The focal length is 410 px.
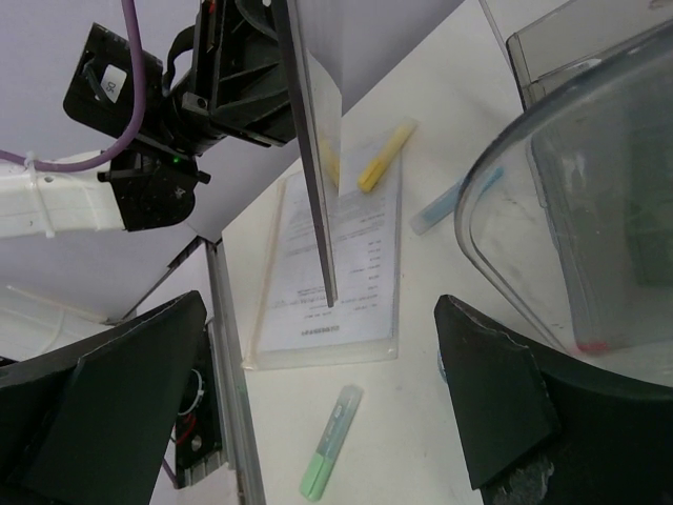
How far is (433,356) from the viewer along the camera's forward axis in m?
0.410

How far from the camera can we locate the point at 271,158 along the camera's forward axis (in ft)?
2.433

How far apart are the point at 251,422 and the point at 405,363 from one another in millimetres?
241

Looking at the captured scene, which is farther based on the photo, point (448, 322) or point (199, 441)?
point (199, 441)

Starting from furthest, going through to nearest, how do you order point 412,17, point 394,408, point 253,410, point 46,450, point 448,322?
point 412,17
point 253,410
point 394,408
point 448,322
point 46,450

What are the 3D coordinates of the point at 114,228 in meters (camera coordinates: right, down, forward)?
(-0.196, -0.026, 0.361)

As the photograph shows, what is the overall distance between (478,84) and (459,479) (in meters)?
0.457

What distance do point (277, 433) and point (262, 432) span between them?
2.6 cm

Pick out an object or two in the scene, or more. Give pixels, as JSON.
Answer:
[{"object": "drawer", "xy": [589, 210]}]

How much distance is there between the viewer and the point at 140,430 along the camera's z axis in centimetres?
10.3

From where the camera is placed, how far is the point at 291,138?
287 millimetres

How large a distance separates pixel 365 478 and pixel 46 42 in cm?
64.3

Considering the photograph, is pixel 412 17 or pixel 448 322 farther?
pixel 412 17

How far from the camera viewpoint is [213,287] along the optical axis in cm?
72.3

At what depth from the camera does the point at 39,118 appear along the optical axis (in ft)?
1.886

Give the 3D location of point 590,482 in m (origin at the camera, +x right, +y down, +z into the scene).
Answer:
(0.042, 0.037, 0.067)

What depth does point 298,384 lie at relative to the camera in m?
0.505

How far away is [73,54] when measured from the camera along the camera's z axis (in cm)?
53.6
